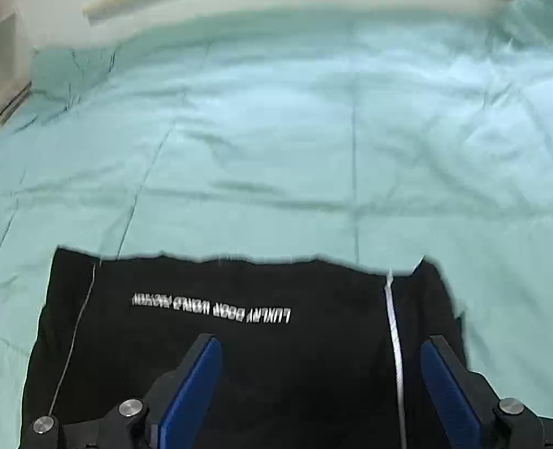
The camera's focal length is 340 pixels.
Measured in 3D, the distance from point (344, 153) to point (347, 40) is 398 mm.
From where the picture was taken, point (304, 217) is about 496 mm away.
In this image, the depth of point (140, 315) is roughly 328 mm.
Measured from the camera, point (347, 40) is 746 mm away.
Looking at point (381, 137) and point (482, 173), what sits nearer the lens is point (482, 173).
When point (344, 153) and point (296, 416) are compared by distance to the camera, the closer is point (296, 416).
The distance from point (482, 173) to point (296, 416) is 462 mm.
The segment joining point (304, 217) and point (140, 315) has a length of 272 mm.
